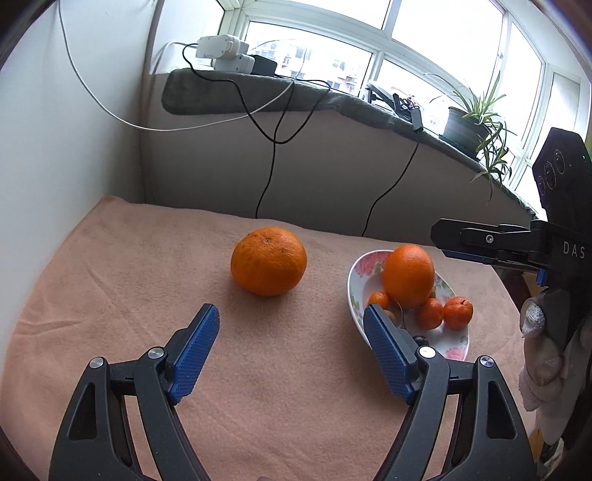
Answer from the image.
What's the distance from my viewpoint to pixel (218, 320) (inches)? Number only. 4.5
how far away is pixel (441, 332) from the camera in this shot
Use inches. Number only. 8.7
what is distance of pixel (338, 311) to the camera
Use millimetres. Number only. 231
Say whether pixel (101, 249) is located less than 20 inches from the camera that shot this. Yes
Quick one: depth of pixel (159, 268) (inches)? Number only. 8.4
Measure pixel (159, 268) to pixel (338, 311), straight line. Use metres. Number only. 0.196
